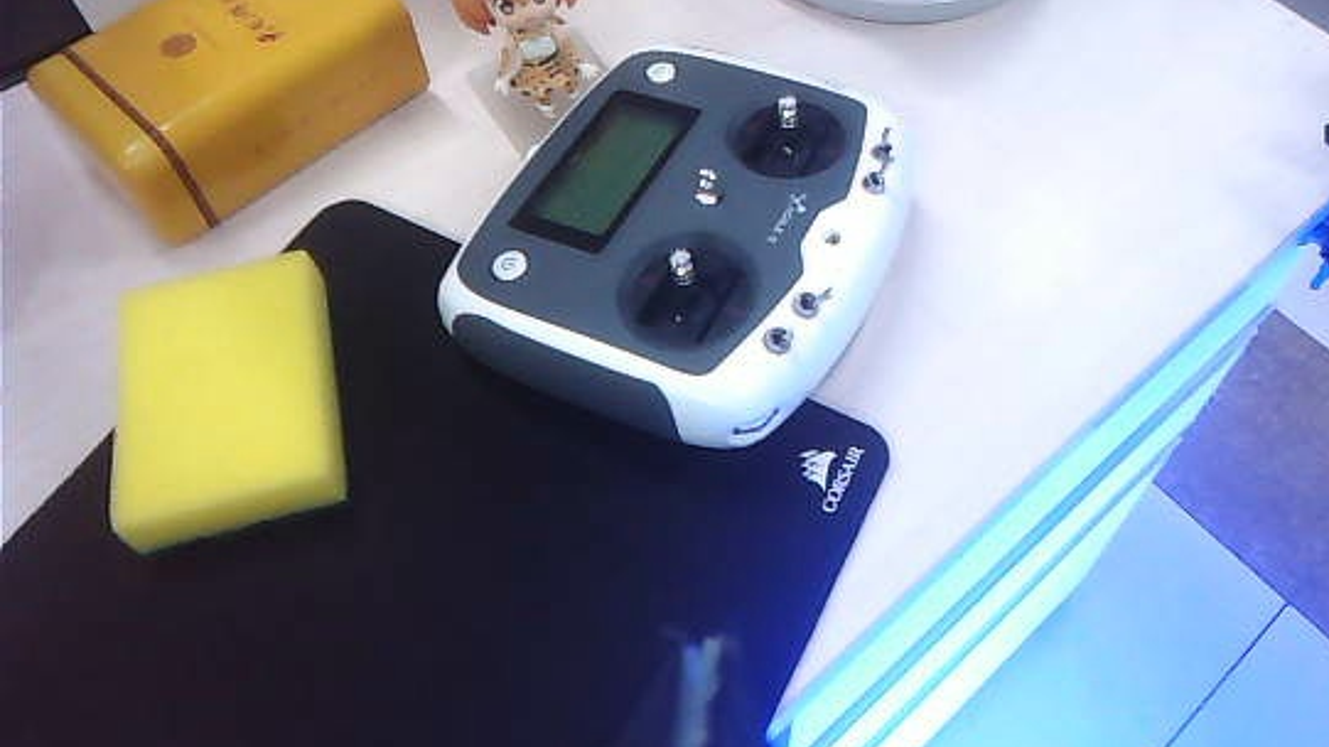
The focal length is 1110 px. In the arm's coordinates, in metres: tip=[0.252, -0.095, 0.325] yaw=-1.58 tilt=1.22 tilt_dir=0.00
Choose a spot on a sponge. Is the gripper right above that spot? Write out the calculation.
Sponge: at (224, 396)
Where the gripper would land: below the picture
Error right in the picture ≈ -0.204 m
Error up in the picture ≈ 0.177 m
Picture right, in the arm's axes = (cos(yaw), sin(yaw)) = (cos(-1.58), sin(-1.58)) = (-0.009, -1.000)
Picture up, in the arm's axes = (-sin(yaw), cos(yaw)) = (1.000, -0.009)
Move = error right × picture right + error up × picture up = -0.204 × (-0.009, -1.000) + 0.177 × (1.000, -0.009) = (0.179, 0.202) m
New position = tip + move = (0.252, -0.095) + (0.179, 0.202) = (0.431, 0.107) m
Length of the move = √(0.179² + 0.202²) = 0.270 m
Lined up (within 0.02 m)? 0.270 ≥ 0.02, so no
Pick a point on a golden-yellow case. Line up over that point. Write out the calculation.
Golden-yellow case: at (234, 77)
Where the gripper would land: below the picture
Error right in the picture ≈ -0.234 m
Error up in the picture ≈ 0.308 m
Picture right, in the arm's axes = (cos(yaw), sin(yaw)) = (cos(-1.58), sin(-1.58)) = (-0.009, -1.000)
Picture up, in the arm's axes = (-sin(yaw), cos(yaw)) = (1.000, -0.009)
Move = error right × picture right + error up × picture up = -0.234 × (-0.009, -1.000) + 0.308 × (1.000, -0.009) = (0.310, 0.231) m
New position = tip + move = (0.252, -0.095) + (0.310, 0.231) = (0.562, 0.136) m
Length of the move = √(0.310² + 0.231²) = 0.387 m
Lined up before moving (within 0.02 m)? 0.387 ≥ 0.02, so no
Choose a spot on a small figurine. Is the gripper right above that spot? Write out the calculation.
Small figurine: at (522, 11)
Where the gripper would land: below the picture
Error right in the picture ≈ -0.120 m
Error up in the picture ≈ 0.345 m
Picture right, in the arm's axes = (cos(yaw), sin(yaw)) = (cos(-1.58), sin(-1.58)) = (-0.009, -1.000)
Picture up, in the arm's axes = (-sin(yaw), cos(yaw)) = (1.000, -0.009)
Move = error right × picture right + error up × picture up = -0.120 × (-0.009, -1.000) + 0.345 × (1.000, -0.009) = (0.346, 0.117) m
New position = tip + move = (0.252, -0.095) + (0.346, 0.117) = (0.598, 0.022) m
Length of the move = √(0.346² + 0.117²) = 0.365 m
Lined up (within 0.02 m)? 0.365 ≥ 0.02, so no
